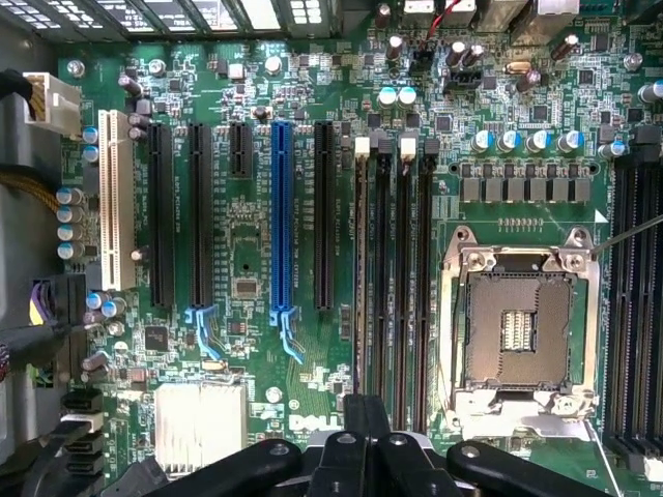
**Question:** Please report the distance between the lens and the point at (309, 83).
**Answer:** 0.201 m

**Question:** Please estimate how far the point at (594, 32) lies from the point at (74, 153).
**Answer:** 0.264 m

**Question:** So how far away from us is the point at (545, 189) in this picture?
**Answer:** 0.192 m

**Question:** Distance from camera to the point at (655, 206): does it exceed 0.3 m?
**Answer:** no

**Question:** How far do you reckon the point at (56, 161) is from the point at (382, 91)?
**Answer:** 0.168 m

**Question:** How far away does the point at (74, 153) sit from the point where this was shot?
**Answer:** 0.207 m

**Question:** depth of the point at (56, 161)
**Answer:** 0.206 m

